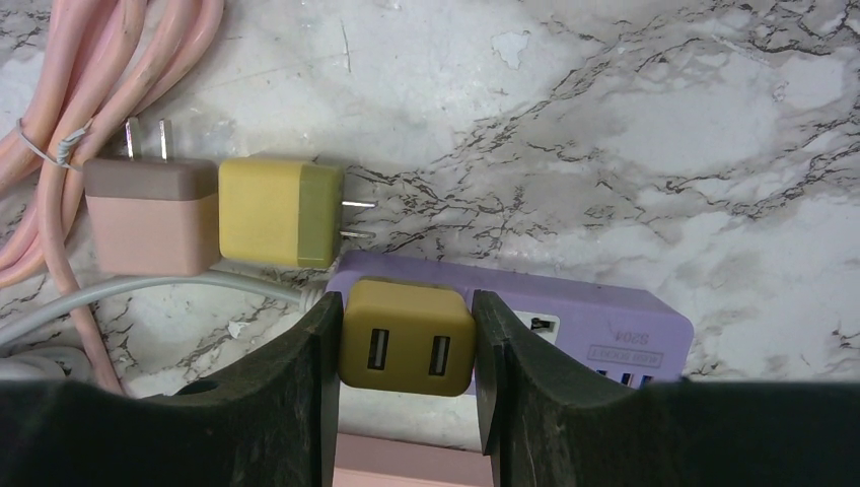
Query: If a finger tracing straight across the picture must touch the yellow adapter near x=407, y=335 before the purple power strip, does it start from the left or right?
Result: left
Query: Moving the yellow adapter only sideways to close the gap with the purple power strip, does it go right or left?
Result: right
Query: For an observer way out past the purple power strip and the yellow adapter, facing the camera, which would be the background object, the purple power strip or the yellow adapter?
Result: the yellow adapter
Query: A vertical line starts at the photo's centre and slides sideways. To reach a side edge without ever crossing the plug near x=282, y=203, which way should it slide, right or left?
Result: right
Query: If the left and right halves of the photo were swapped, would the plug end up in the right half?
Result: yes
